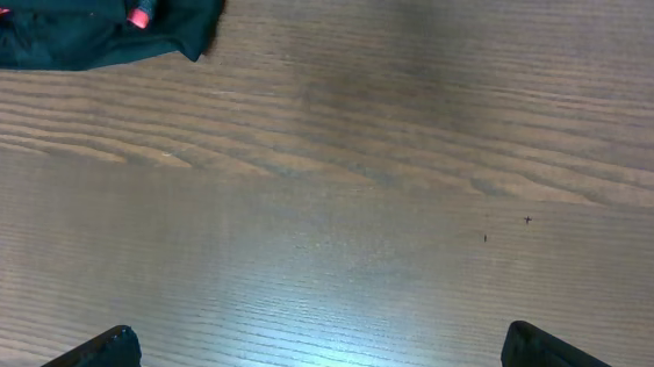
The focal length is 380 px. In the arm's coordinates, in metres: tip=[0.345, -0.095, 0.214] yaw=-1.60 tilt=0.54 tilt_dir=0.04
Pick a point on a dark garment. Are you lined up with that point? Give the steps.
Dark garment: pixel (33, 40)
Where the gripper would land: (322, 271)
Offset right in the picture ≈ -0.231 m
Offset up in the picture ≈ 0.181 m
Picture right, in the arm's axes = (cos(yaw), sin(yaw)) = (cos(-1.60), sin(-1.60)) = (-0.029, -1.000)
Picture up, in the arm's axes = (-sin(yaw), cos(yaw)) = (1.000, -0.029)
Move = offset right * picture right + offset up * picture up = -0.231 * (-0.029, -1.000) + 0.181 * (1.000, -0.029) = (0.188, 0.226) m
New position = tip + move = (0.345, -0.095) + (0.188, 0.226) = (0.533, 0.131) m
Distance to move = sqrt(0.188^2 + 0.226^2) = 0.294 m
Lined up (within 0.02 m)? 0.294 >= 0.02, so no
